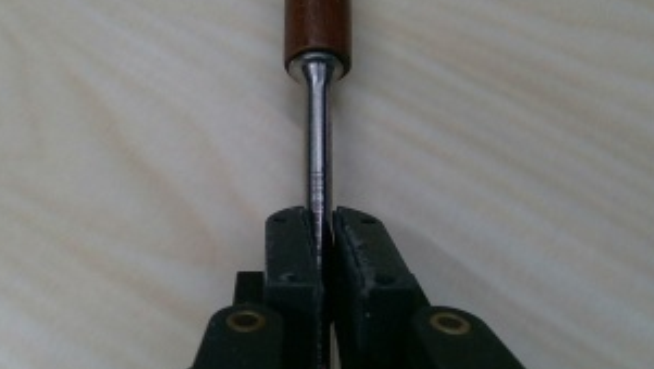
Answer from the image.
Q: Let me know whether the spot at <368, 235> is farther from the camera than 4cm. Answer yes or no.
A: yes
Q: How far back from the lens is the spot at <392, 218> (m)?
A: 0.124m
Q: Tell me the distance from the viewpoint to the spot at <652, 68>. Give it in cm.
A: 14.3cm
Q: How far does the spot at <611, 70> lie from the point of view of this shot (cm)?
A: 14.2cm
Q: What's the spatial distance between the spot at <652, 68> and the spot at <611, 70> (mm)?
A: 11mm
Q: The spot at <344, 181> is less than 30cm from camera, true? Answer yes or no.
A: yes
